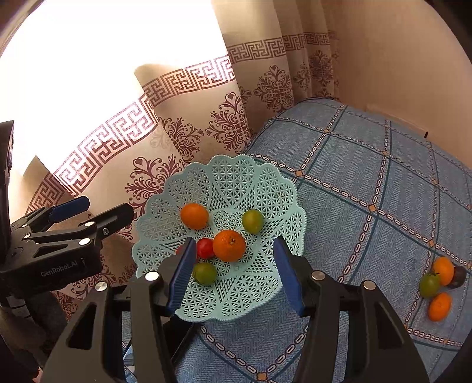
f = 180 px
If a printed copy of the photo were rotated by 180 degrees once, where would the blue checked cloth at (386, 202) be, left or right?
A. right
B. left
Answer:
B
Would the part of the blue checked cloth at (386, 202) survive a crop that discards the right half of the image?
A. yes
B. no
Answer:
B
